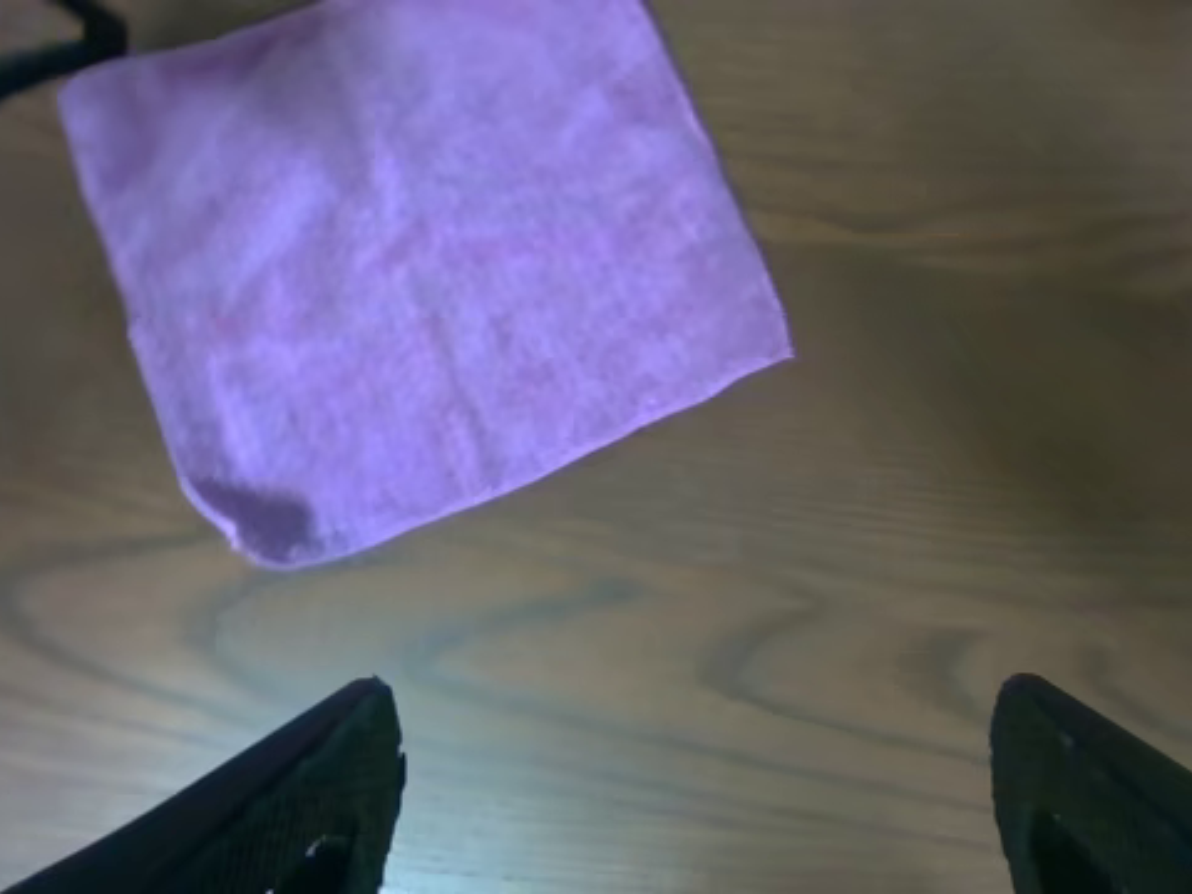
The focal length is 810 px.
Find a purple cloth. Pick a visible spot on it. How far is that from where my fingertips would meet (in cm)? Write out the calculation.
Where the fingertips would meet: at (684, 739), depth ≈ 9.5 cm
Purple cloth: at (435, 257), depth ≈ 40.0 cm
Forward = object depth - fingertip depth = 40.0 - 9.5 = 30.5 cm
Right of the fingertips ≈ -12.4 cm
Down from the fingertips ≈ -12.8 cm
Straight-line distance = sqrt(forward^2 + right^2 + down^2) = sqrt(30.5^2 + (-12.4)^2 + (-12.8)^2) = 35.3 cm
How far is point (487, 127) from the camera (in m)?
0.418
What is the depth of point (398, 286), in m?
0.396
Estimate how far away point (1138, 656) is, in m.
0.369
